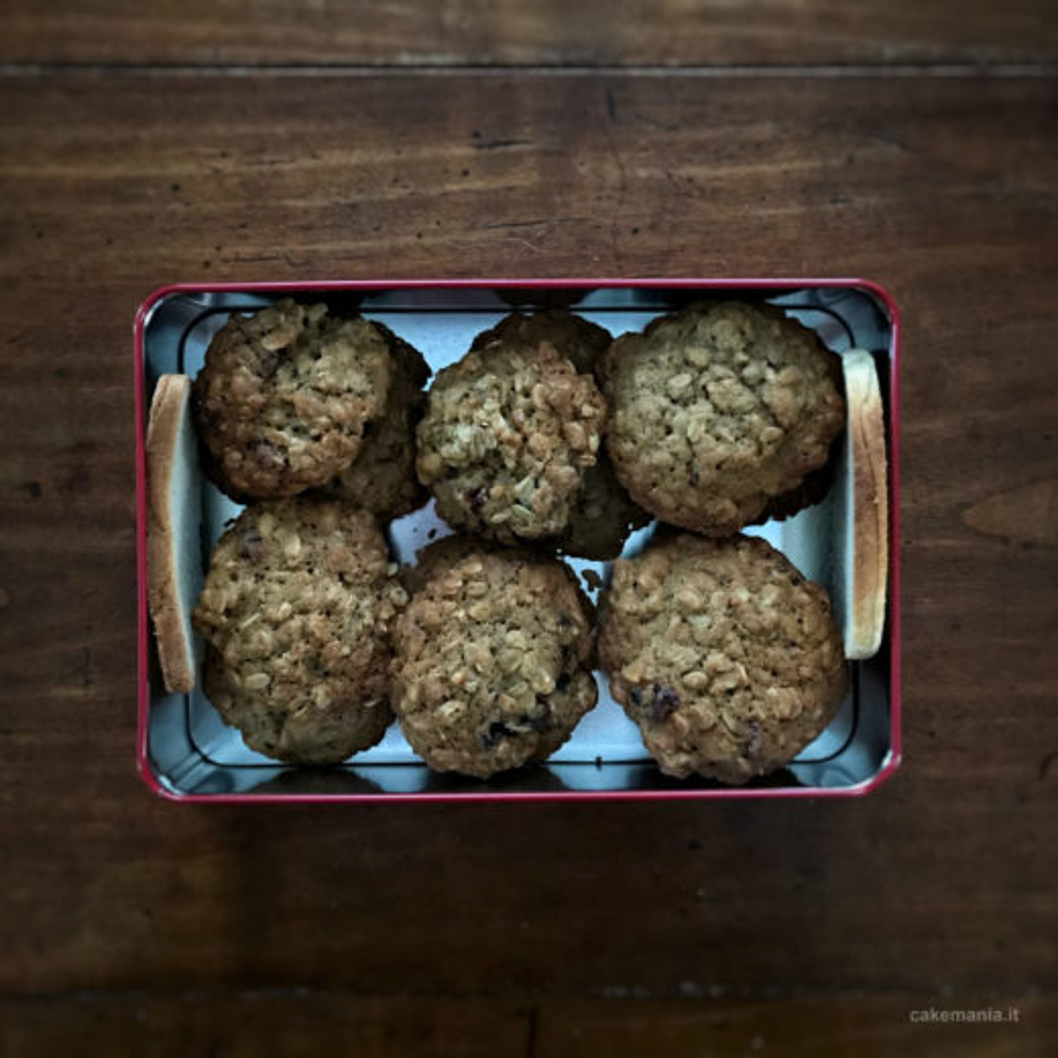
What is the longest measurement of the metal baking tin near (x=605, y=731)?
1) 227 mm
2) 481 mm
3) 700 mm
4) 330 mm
1) 227 mm
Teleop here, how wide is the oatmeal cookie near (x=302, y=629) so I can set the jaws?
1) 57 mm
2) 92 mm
1) 57 mm
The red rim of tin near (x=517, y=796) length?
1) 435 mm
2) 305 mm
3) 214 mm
3) 214 mm
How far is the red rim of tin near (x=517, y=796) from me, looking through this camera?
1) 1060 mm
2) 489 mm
2) 489 mm
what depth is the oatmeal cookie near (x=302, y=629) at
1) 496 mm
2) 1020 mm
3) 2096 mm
1) 496 mm
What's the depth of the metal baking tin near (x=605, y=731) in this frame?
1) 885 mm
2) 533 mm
2) 533 mm
